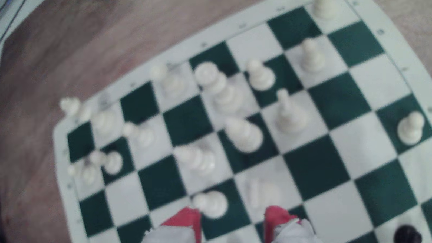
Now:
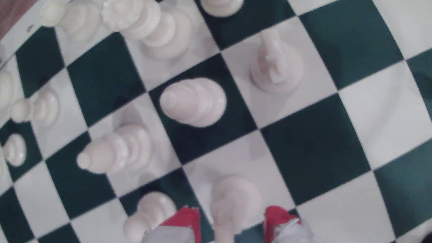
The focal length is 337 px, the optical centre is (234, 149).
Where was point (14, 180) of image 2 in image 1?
[106, 185]
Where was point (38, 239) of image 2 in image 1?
[117, 227]
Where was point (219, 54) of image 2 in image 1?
[259, 112]
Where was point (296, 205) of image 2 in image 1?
[303, 201]
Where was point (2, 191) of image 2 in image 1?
[92, 193]
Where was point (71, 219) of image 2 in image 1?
[150, 211]
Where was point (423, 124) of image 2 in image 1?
[387, 150]
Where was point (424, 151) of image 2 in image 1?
[389, 167]
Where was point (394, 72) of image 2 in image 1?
[366, 119]
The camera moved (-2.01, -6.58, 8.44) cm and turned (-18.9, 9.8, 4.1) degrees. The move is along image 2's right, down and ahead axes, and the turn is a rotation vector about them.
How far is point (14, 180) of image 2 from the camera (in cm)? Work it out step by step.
In image 1: (106, 185)
Lens distortion: too large to triangulate
Depth by eye: about 16.6 cm
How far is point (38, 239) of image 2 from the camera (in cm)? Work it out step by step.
In image 1: (117, 227)
Lens distortion: too large to triangulate
Depth by eye: about 16.7 cm
